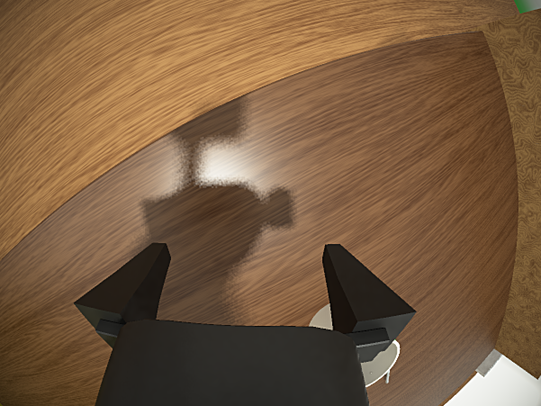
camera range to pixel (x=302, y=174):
22cm
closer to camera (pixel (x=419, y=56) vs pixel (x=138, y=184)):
Pixel (x=138, y=184)
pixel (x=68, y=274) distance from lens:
19cm
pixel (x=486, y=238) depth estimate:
33cm
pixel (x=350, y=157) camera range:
23cm
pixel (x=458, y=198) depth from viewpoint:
29cm
